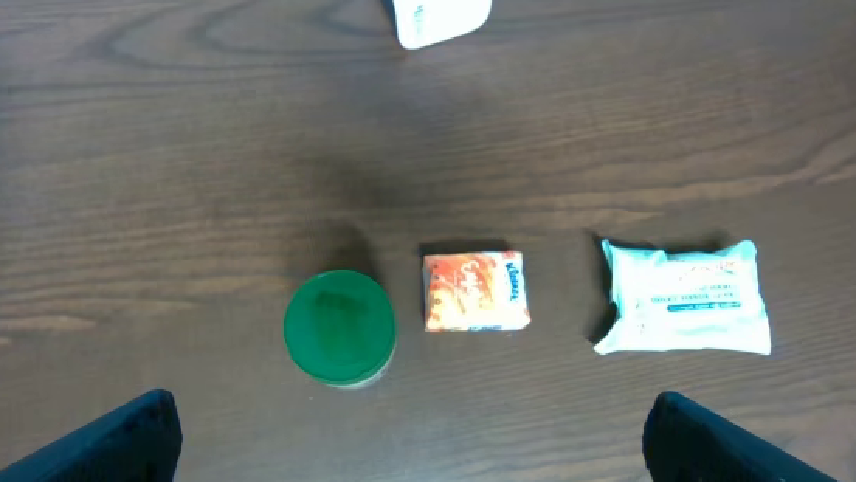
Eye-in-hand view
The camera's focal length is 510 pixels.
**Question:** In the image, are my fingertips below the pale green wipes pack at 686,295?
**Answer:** Yes.

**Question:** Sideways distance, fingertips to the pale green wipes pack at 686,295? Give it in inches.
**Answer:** Right 7.9 inches.

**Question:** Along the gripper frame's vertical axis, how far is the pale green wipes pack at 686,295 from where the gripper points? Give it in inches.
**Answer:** Down 4.8 inches.

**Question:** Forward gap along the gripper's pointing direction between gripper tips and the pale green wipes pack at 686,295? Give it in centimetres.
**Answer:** 23.7 centimetres.

